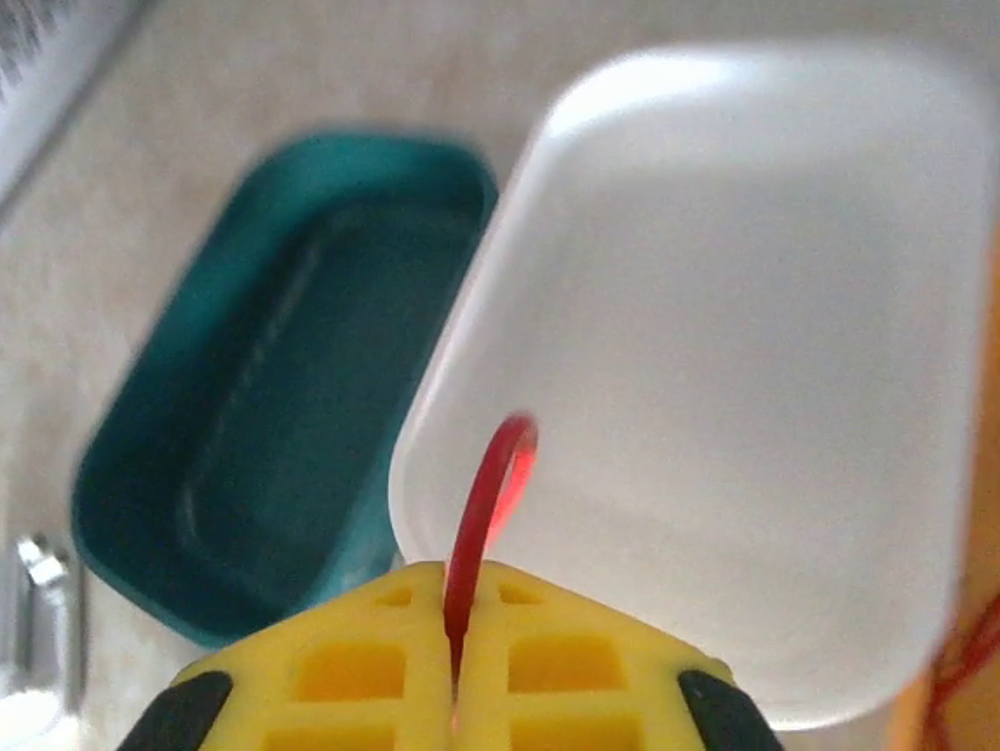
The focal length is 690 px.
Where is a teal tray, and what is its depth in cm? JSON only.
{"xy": [230, 497], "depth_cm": 36.5}
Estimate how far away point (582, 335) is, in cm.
32.0
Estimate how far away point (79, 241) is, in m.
0.535
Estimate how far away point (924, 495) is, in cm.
18.7
